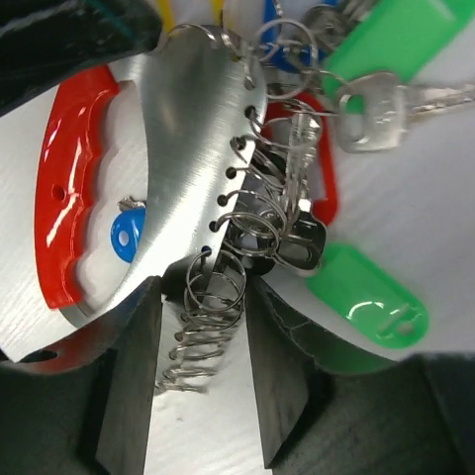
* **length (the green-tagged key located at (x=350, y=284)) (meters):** 0.04
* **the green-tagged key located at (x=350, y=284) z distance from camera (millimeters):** 135
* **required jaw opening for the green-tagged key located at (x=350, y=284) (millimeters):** 21
